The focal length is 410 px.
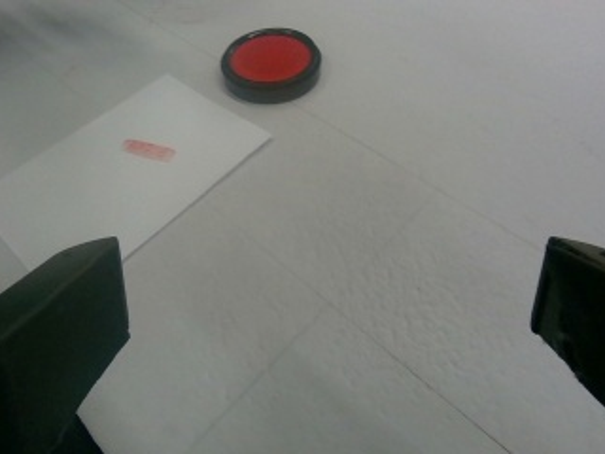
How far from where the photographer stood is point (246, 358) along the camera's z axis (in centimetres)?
17.9

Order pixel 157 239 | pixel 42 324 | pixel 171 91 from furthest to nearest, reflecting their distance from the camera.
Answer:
pixel 171 91 → pixel 157 239 → pixel 42 324

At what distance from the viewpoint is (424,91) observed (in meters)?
0.28

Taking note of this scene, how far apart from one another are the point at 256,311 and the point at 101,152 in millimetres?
146

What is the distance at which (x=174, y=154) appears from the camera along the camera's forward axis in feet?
0.81

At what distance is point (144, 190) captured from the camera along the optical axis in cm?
23.3

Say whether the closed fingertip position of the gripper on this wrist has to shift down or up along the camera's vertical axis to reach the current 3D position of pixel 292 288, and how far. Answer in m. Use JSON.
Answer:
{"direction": "down", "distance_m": 0.023}

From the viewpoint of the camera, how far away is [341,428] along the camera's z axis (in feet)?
0.53

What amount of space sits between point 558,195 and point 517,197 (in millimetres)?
23

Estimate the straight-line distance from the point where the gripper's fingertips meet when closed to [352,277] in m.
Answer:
0.09

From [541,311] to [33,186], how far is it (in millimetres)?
259

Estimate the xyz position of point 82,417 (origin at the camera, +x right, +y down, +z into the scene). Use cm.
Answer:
(-9.1, 7.9, 16.6)

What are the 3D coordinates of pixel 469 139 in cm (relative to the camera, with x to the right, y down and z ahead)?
(10.1, -5.3, 25.0)

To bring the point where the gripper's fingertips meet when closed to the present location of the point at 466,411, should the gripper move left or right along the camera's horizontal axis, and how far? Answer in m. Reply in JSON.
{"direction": "right", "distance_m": 0.060}

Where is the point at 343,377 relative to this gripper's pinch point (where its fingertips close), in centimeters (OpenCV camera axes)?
(1.2, 5.7, 6.1)

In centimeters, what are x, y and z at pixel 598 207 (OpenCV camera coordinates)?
(15.6, -1.0, 22.1)

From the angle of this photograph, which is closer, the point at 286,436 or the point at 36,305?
the point at 36,305

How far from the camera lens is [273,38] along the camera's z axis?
29.3 cm

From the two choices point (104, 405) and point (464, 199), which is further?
point (464, 199)

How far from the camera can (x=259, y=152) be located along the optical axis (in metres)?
0.25

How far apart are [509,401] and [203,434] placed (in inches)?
4.87

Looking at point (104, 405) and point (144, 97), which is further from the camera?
point (144, 97)

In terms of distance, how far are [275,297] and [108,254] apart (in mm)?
121

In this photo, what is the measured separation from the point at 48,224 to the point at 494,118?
0.890 ft

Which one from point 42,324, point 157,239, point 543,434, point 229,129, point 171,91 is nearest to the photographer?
point 42,324

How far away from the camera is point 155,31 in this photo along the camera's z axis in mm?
324

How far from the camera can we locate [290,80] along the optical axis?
0.27 metres
